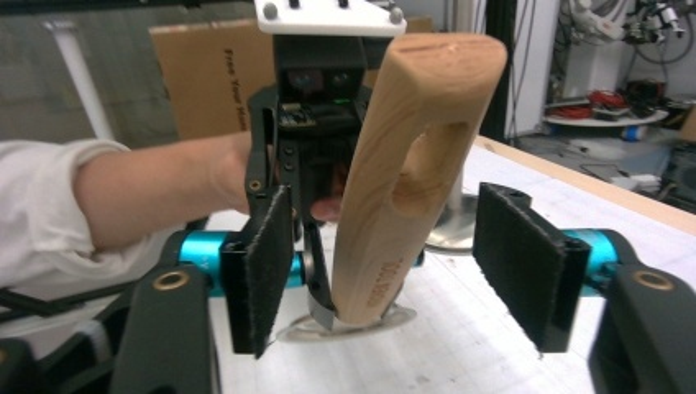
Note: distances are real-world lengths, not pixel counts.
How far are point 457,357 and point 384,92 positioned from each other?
23.7 centimetres

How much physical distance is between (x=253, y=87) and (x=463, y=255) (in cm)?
166.7

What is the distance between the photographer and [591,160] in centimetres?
212.5

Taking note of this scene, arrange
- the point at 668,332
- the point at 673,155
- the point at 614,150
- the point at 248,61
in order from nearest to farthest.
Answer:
1. the point at 668,332
2. the point at 673,155
3. the point at 248,61
4. the point at 614,150

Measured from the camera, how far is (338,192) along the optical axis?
20.8 centimetres

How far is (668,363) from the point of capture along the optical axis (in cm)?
4.8

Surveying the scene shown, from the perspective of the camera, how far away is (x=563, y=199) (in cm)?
45.8

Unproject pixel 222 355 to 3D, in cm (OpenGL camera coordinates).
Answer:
(-10.0, -12.7, -28.6)

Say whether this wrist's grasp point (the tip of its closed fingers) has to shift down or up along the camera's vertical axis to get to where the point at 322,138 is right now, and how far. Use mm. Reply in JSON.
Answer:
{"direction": "up", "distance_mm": 41}

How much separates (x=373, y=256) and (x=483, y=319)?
21.9 cm

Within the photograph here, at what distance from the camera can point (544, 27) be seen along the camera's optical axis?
2.165 metres

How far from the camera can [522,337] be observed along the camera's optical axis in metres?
0.271

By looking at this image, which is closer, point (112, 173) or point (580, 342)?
point (580, 342)

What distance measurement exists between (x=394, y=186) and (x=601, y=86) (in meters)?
3.195

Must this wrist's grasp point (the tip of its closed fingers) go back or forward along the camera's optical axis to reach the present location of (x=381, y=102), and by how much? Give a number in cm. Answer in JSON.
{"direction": "back", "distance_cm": 2.1}

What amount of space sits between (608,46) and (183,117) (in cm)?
280.8

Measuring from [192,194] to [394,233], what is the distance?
9.10 inches

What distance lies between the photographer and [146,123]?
2.545 metres

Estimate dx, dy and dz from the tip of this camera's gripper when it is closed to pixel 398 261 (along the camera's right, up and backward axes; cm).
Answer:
(0.9, -1.4, -1.1)

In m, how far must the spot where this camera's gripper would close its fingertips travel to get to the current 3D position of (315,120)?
0.100

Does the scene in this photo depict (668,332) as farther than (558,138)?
No

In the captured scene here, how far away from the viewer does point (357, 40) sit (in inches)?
7.16

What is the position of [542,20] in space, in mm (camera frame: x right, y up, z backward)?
(1187, 1076, -2143)

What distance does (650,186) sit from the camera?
169.3cm

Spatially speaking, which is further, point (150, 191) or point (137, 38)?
point (137, 38)

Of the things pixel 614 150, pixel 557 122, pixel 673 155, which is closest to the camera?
pixel 673 155

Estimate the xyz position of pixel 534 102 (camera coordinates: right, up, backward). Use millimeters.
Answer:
(1260, 640, -2380)
